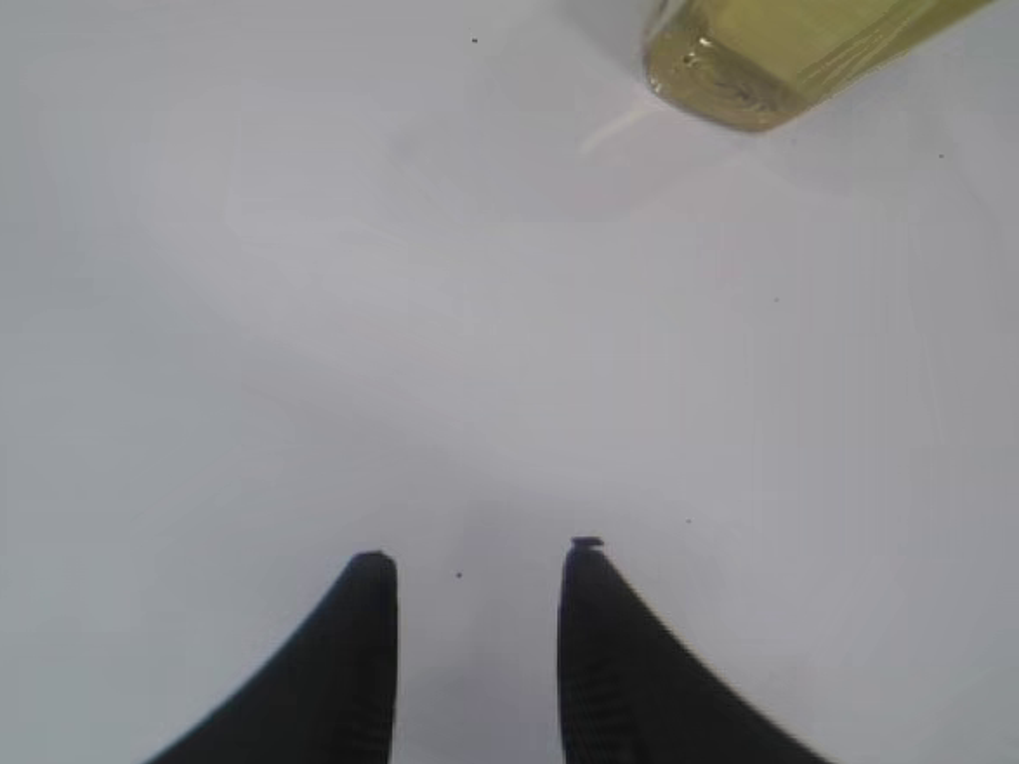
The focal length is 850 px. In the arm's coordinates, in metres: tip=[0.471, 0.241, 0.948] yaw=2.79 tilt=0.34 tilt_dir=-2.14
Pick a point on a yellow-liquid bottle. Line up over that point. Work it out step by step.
Yellow-liquid bottle: at (747, 65)
Where the gripper would land: (432, 460)
Gap right in the picture ≈ 0.097 m
Gap up in the picture ≈ 0.128 m
Picture right, in the arm's axes = (cos(yaw), sin(yaw)) = (cos(2.79), sin(2.79)) = (-0.939, 0.344)
Picture up, in the arm's axes = (-sin(yaw), cos(yaw)) = (-0.344, -0.939)
Move = gap right · picture right + gap up · picture up = 0.097 · (-0.939, 0.344) + 0.128 · (-0.344, -0.939) = (-0.135, -0.087) m
Target = tip + move = (0.471, 0.241) + (-0.135, -0.087) = (0.336, 0.154) m
Distance to move = √((-0.135)² + (-0.087)²) = 0.161 m
Lined up to begin with (within 0.02 m)? 0.161 ≥ 0.02, so no
